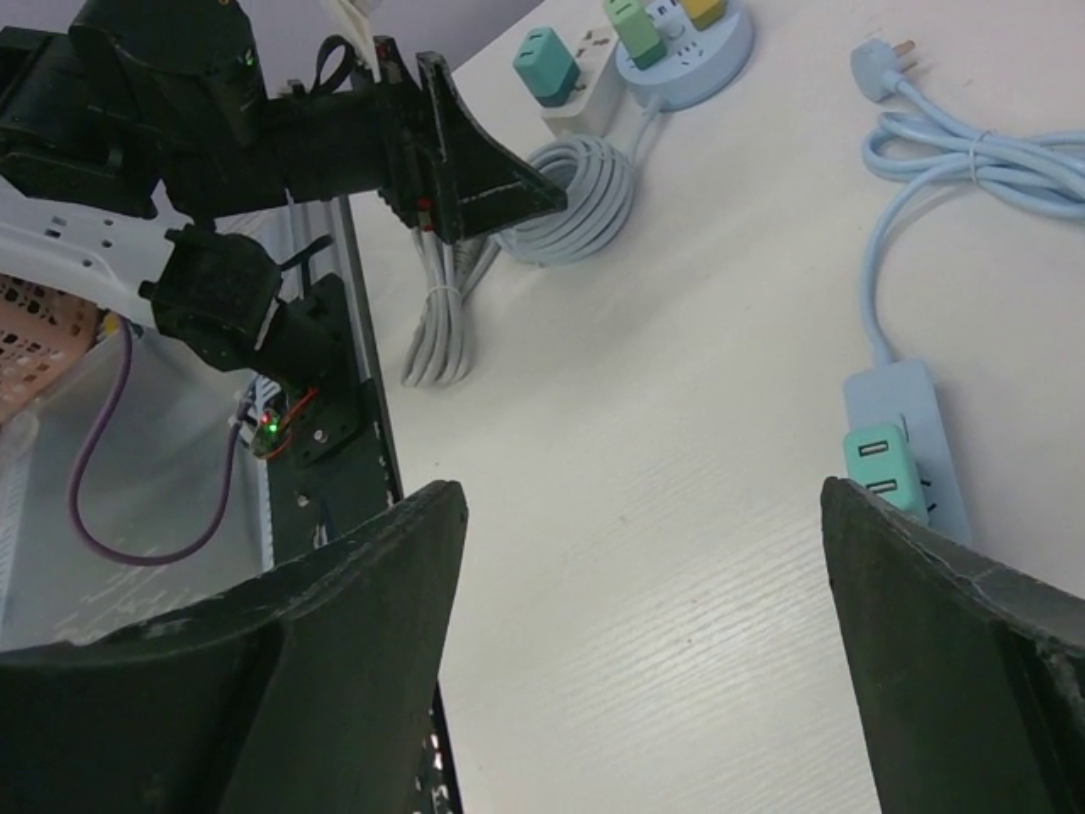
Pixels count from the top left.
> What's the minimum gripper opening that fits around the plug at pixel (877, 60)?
Around 3.6 cm
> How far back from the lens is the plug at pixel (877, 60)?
Around 46.1 cm
